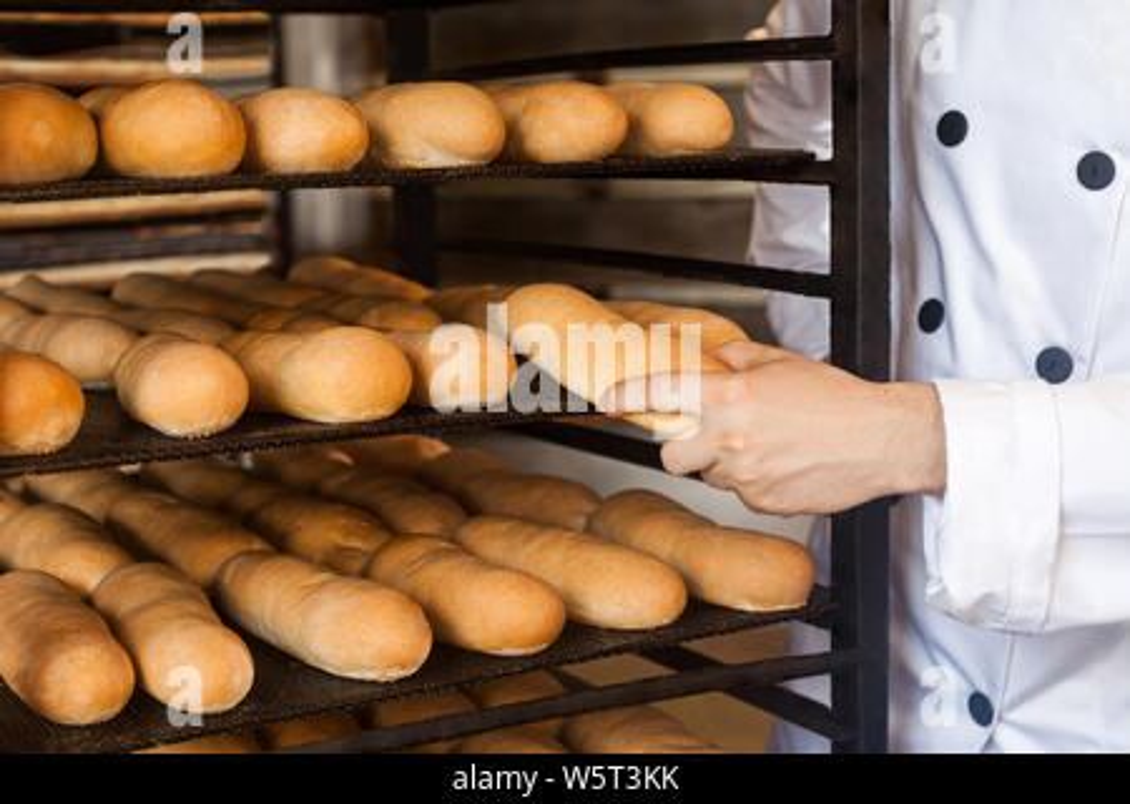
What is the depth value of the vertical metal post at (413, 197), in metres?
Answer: Approx. 1.503 metres.
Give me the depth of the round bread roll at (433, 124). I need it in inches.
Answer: Approx. 46.0 inches.
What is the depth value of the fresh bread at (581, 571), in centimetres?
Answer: Approx. 119.2 centimetres.
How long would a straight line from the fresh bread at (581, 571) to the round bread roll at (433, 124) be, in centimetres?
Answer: Approx. 24.4 centimetres.
